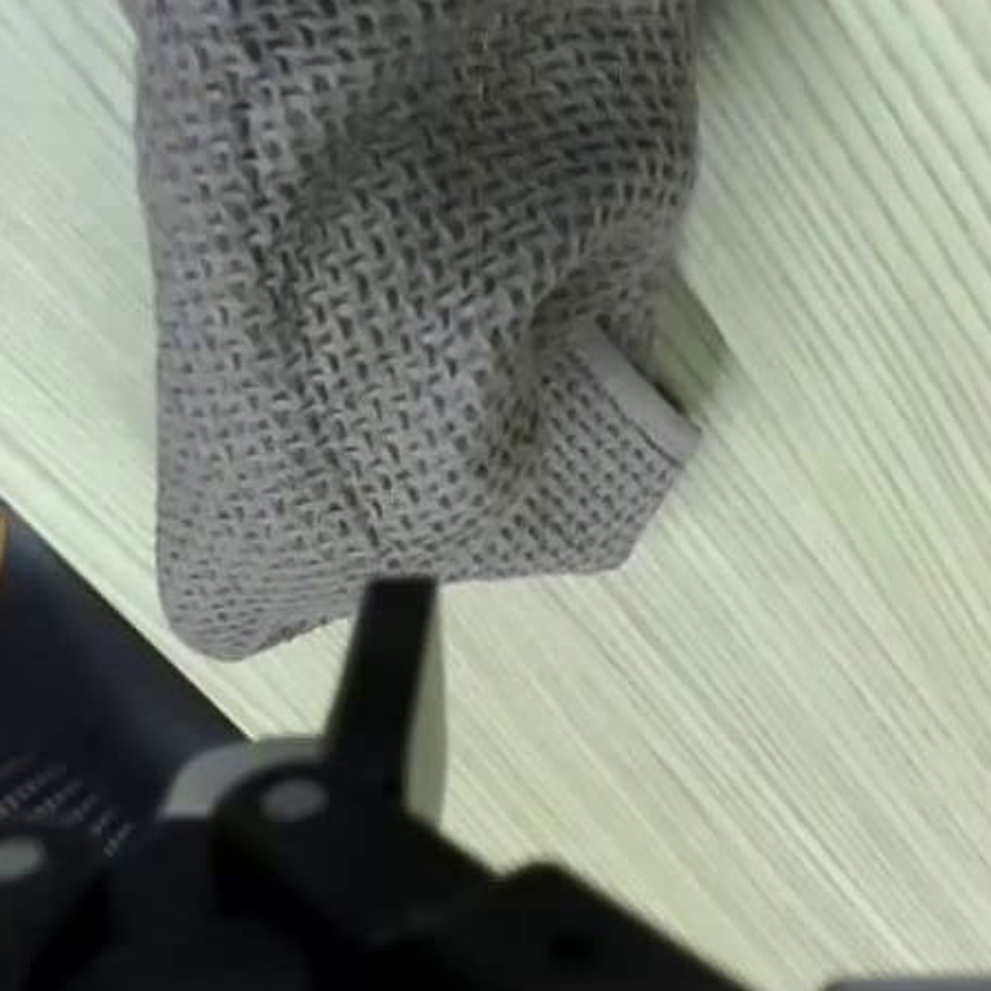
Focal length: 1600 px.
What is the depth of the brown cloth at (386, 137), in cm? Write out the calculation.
Real size ≈ 8.8 cm
Opposite edges: (138, 175), (696, 91)
Apparent size = sqrt((696 - 138)^2 + (175 - 91)^2) = 564 px
Depth = focal length * real size / apparent size = 1600 * 8.8 / 564 = 25.0 cm
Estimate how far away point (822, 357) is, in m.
0.33
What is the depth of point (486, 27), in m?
0.23
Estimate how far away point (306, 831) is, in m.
0.11
